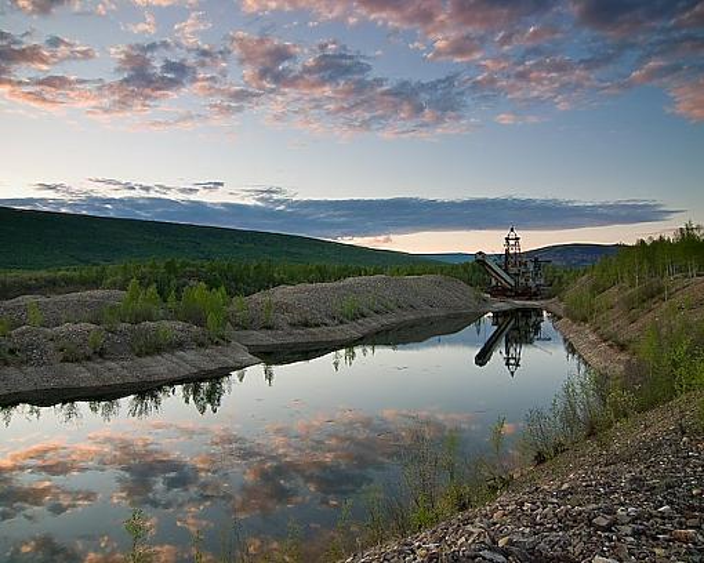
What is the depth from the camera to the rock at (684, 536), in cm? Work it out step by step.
Edge pixels: (671, 533), (697, 533)
Physical size parallel to the image plane ~ 36.0 cm
Apparent size = 697 - 671 = 26 px
Focal length ~ 650 px
Depth = focal length * physical size / apparent size = 650 * 36.0 / 26 = 900.0 cm
